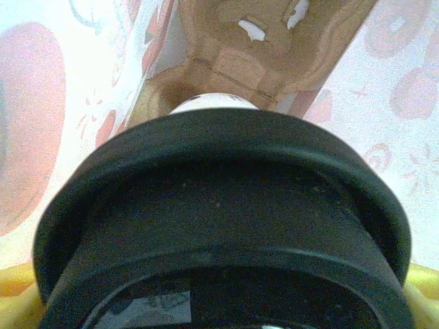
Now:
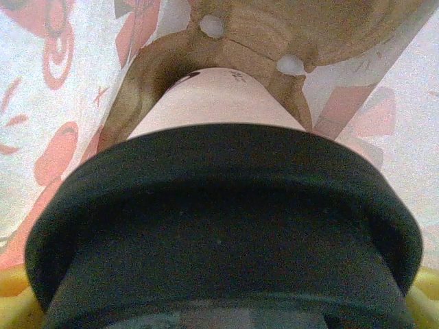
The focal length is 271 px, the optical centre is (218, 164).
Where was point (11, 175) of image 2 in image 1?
[30, 170]
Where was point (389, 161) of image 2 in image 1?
hidden
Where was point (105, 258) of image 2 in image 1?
on the gripper
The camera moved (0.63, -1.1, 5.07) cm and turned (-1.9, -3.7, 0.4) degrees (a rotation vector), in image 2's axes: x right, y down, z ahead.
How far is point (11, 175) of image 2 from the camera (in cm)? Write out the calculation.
Match in image 1: (30, 170)
Lens distortion: small
Corrected for the turn = (30, 170) rotated by (1.9, 3.7, -0.4) degrees = (55, 162)
Shift in x = 55 - 11 = 44 px
Pixels from centre = 55 - 218 = -163 px
Depth = (focal length · move right - pixels from centre · move ahead) / shift = (271 · 0.63 - (-163) · 5.07) / 44 = (170.73 - (-826.41)) / 44 = 997.14 / 44 = 22.7 cm
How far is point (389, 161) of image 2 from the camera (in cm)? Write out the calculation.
Match in image 1: hidden, so can't triangulate
Depth by eye ≈ 19.2 cm
